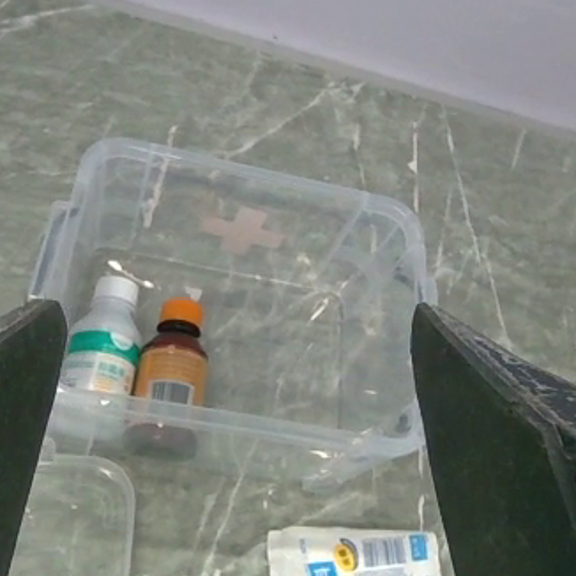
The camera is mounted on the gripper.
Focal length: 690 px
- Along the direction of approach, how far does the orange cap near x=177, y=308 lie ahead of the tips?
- 17.9 centimeters
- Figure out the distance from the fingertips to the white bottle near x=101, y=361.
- 29.1 centimeters
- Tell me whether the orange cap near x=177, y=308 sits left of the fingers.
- yes
